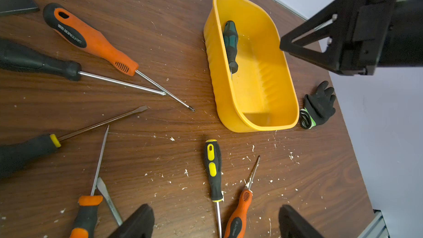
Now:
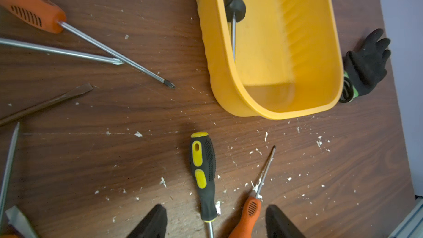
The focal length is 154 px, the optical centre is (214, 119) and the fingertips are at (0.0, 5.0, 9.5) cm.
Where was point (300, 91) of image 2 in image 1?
[274, 117]
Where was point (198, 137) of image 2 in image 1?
[211, 142]
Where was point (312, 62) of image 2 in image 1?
[280, 100]
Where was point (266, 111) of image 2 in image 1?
[254, 125]
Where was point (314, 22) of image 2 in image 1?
[279, 76]
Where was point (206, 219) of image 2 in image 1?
[215, 199]
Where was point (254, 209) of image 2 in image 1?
[247, 197]
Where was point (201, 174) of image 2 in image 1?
[213, 165]
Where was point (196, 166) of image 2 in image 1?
[210, 160]
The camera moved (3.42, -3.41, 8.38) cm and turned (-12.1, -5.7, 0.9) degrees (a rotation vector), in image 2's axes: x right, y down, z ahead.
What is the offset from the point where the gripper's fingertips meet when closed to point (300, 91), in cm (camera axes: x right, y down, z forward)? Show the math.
In image 1: (274, 117)
Lens distortion: small
Corrected for the turn = (274, 117) rotated by (12.1, 5.7, -0.9) degrees = (294, 82)
Parallax in y = 82 - 91 = -9 px, too small to triangulate
Depth by eye ≈ 22.7 cm
Right of the camera ≈ 12.7 cm
Down from the camera ≈ -3.9 cm
From the fingertips = (right, down, depth) - fingertips = (12.7, -3.9, 22.7) - (0.0, 5.0, 9.5) = (12.7, -8.9, 13.2) cm
Between the fingers? no
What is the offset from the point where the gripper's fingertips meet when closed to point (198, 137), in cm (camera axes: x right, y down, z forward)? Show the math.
In image 1: (211, 142)
Lens distortion: small
Corrected for the turn = (211, 142) rotated by (12.1, 5.7, -0.9) degrees = (226, 109)
Parallax in x = 226 - 198 = 28 px
Pixels from centre = 226 - 214 = 12 px
Depth = (focal length · move right - pixels from centre · move ahead) / parallax = (154 · 3.42 - 12 · 8.38) / 28 = (526.68 - 100.56) / 28 = 426.12 / 28 = 15.2 cm
Right of the camera = (x - centre x) · depth / focal length = (198 - 214) · 15.2 / 154 = -1.6 cm
Down from the camera = (y - centre y) · depth / focal length = (137 - 119) · 15.2 / 154 = 1.8 cm
From the fingertips = (right, down, depth) - fingertips = (-1.6, 1.8, 15.2) - (0.0, 5.0, 9.5) = (-1.6, -3.2, 5.7) cm
Between the fingers? no
